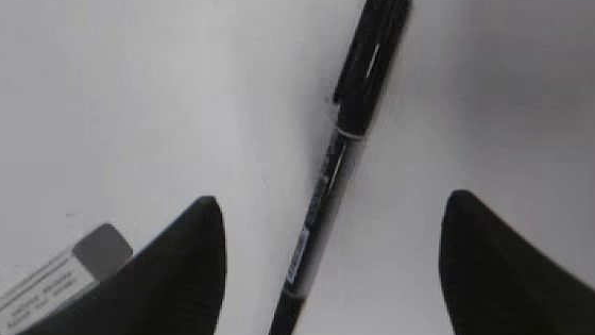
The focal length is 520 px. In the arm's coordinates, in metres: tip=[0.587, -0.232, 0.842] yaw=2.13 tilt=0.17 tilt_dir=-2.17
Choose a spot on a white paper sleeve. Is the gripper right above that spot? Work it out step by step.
White paper sleeve: at (63, 275)
Spot straight below the gripper: (342, 161)
Offset right in the picture ≈ -0.096 m
Offset up in the picture ≈ -0.042 m
Picture right, in the arm's axes = (cos(yaw), sin(yaw)) = (cos(2.13), sin(2.13)) = (-0.531, 0.848)
Picture up, in the arm's axes = (-sin(yaw), cos(yaw)) = (-0.848, -0.531)
Move = offset right × picture right + offset up × picture up = -0.096 × (-0.531, 0.848) + (-0.042) × (-0.848, -0.531) = (0.087, -0.059) m
New position = tip + move = (0.587, -0.232) + (0.087, -0.059) = (0.674, -0.291) m
Distance to move = √(0.087² + (-0.059)²) = 0.105 m
Lined up (within 0.02 m)? 0.105 ≥ 0.02, so no
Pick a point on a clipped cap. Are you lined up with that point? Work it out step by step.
Clipped cap: at (368, 82)
Spot straight below the gripper: (342, 161)
Offset right in the picture ≈ 0.008 m
Offset up in the picture ≈ 0.027 m
Picture right, in the arm's axes = (cos(yaw), sin(yaw)) = (cos(2.13), sin(2.13)) = (-0.531, 0.848)
Picture up, in the arm's axes = (-sin(yaw), cos(yaw)) = (-0.848, -0.531)
Move = offset right × picture right + offset up × picture up = 0.008 × (-0.531, 0.848) + 0.027 × (-0.848, -0.531) = (-0.027, -0.008) m
New position = tip + move = (0.587, -0.232) + (-0.027, -0.008) = (0.560, -0.240) m
Distance to move = √((-0.027)² + (-0.008)²) = 0.028 m
Lined up (within 0.02 m)? 0.028 ≥ 0.02, so no
